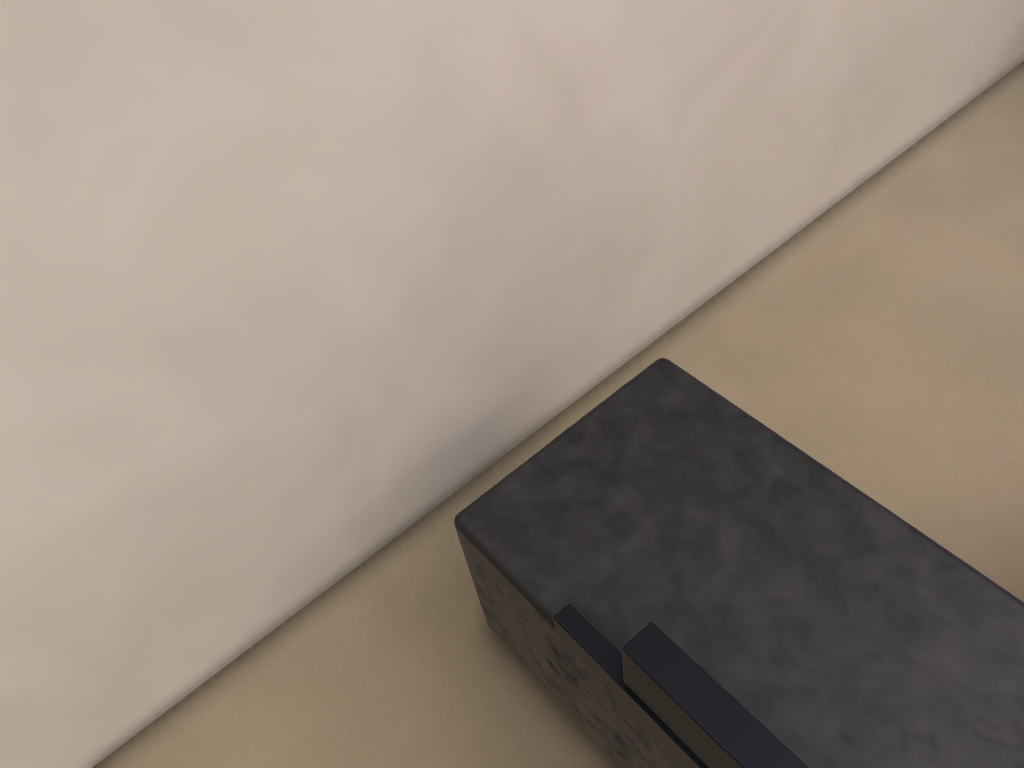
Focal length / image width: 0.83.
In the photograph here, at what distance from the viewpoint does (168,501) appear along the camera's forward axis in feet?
3.374

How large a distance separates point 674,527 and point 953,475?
605 mm

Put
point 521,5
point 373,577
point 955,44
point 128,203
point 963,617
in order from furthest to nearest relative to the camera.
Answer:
point 955,44, point 373,577, point 521,5, point 963,617, point 128,203

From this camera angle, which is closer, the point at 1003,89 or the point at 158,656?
the point at 158,656

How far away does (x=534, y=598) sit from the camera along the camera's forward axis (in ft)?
3.154

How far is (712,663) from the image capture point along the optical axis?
0.884m

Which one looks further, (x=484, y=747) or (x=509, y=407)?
(x=509, y=407)

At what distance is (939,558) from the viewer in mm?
929

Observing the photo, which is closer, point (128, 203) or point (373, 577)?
point (128, 203)

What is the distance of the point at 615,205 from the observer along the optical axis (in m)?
1.294

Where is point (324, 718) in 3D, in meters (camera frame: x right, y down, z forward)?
(-0.265, 0.473, 1.205)

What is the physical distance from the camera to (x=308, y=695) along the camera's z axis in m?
1.230

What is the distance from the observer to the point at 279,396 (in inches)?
41.53

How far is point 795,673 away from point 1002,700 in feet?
0.629

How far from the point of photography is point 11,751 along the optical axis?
1.080 metres

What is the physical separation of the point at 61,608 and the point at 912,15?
1.686m

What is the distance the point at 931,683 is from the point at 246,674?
92.2cm

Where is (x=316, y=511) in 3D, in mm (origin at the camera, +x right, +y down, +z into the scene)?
(-280, 183, 1220)

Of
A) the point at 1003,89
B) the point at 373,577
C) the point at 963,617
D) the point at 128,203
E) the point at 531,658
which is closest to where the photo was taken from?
the point at 128,203

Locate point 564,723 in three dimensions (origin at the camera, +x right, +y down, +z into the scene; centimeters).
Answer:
(7.1, 46.2, 115.9)

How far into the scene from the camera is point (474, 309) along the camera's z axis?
1.209 meters

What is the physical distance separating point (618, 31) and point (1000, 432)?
885 millimetres

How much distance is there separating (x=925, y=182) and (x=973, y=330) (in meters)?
0.435
